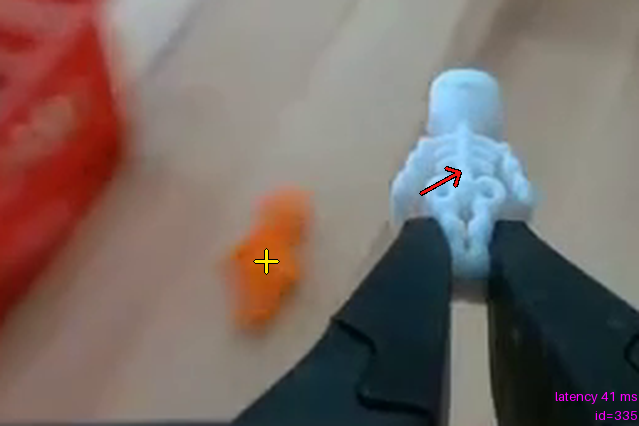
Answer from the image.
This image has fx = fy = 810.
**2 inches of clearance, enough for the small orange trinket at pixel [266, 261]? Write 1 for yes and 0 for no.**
1

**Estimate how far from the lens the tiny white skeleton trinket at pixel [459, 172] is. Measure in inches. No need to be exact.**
4 inches

